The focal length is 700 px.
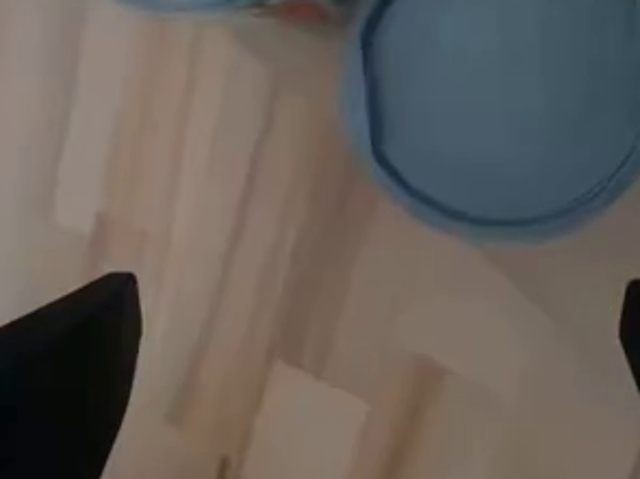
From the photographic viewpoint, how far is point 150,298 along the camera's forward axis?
0.304 m

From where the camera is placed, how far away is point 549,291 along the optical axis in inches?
8.26

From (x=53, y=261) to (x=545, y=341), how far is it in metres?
0.212

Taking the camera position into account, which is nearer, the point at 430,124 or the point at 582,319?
the point at 430,124

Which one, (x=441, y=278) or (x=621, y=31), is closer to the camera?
(x=621, y=31)

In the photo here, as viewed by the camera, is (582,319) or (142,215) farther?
(142,215)

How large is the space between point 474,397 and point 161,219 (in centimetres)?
14.4

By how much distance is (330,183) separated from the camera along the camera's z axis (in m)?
0.265

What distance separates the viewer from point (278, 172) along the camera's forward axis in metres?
0.273

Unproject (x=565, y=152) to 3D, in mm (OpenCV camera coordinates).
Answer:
(52, -18, 146)

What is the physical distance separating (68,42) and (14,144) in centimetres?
5.4

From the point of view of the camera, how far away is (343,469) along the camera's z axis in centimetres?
29.0

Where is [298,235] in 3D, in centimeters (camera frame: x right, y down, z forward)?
(-0.8, -0.2, 27.6)

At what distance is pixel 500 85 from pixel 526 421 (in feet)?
0.505

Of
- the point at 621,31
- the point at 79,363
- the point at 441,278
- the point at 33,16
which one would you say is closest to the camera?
the point at 79,363

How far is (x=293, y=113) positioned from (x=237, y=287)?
7.6cm

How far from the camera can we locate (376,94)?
15.6 centimetres

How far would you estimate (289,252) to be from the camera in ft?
0.916

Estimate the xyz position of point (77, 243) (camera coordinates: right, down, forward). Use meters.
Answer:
(-0.107, 0.001, 0.312)

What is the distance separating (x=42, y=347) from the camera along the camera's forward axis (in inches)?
3.10

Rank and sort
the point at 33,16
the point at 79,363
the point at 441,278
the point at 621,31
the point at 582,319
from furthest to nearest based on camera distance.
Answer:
the point at 33,16 → the point at 441,278 → the point at 582,319 → the point at 621,31 → the point at 79,363

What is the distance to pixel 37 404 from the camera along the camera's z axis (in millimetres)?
76

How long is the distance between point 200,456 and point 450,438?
0.110 metres
